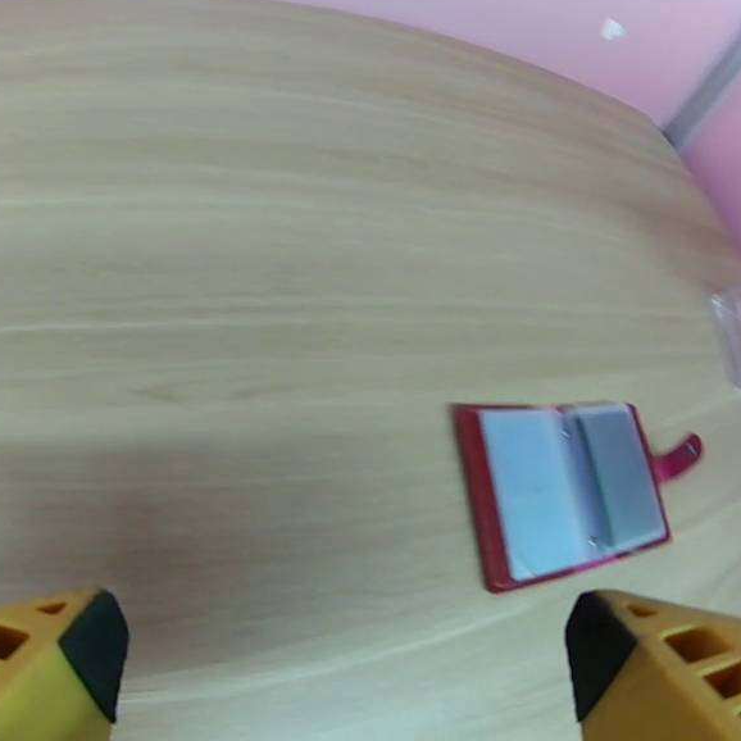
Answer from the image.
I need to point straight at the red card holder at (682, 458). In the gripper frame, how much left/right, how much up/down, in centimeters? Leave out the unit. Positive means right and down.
23.1, 11.2
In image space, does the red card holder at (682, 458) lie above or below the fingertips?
above
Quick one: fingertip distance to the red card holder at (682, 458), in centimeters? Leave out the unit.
31.3
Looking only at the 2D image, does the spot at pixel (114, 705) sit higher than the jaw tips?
no
